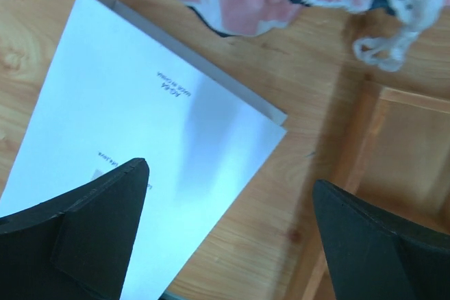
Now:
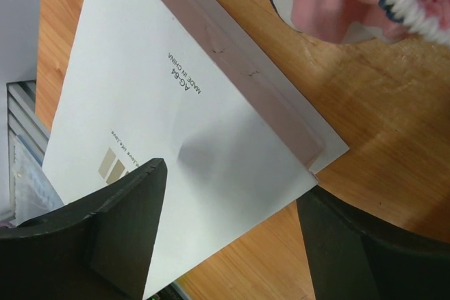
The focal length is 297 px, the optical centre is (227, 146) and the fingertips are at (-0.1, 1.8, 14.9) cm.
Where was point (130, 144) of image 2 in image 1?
[122, 158]
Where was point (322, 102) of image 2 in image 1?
[248, 80]
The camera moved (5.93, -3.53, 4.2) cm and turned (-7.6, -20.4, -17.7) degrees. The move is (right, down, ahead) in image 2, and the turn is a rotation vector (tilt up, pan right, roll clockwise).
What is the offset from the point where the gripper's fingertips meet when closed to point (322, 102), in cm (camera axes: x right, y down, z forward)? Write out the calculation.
Match in image 1: (248, 80)
Lens distortion: small
Corrected for the turn = (248, 80) rotated by (7.6, 20.4, 17.7) degrees = (394, 57)
Parallax in x = 394 - 322 = 72 px
Pixels from centre = 394 - 227 = 167 px
Depth = (focal length · move right - pixels from centre · move ahead) / parallax = (297 · 5.93 - 167 · 4.2) / 72 = (1761.21 - 701.4) / 72 = 1059.81 / 72 = 14.7 cm
Right of the camera = (x - centre x) · depth / focal length = (322 - 227) · 14.7 / 297 = 4.7 cm
Down from the camera = (y - centre y) · depth / focal length = (102 - 146) · 14.7 / 297 = -2.2 cm
From the fingertips = (right, down, depth) - fingertips = (4.7, -2.2, 14.7) - (-0.1, 1.8, 14.9) = (4.8, -4.0, -0.2) cm
Between the fingers? no
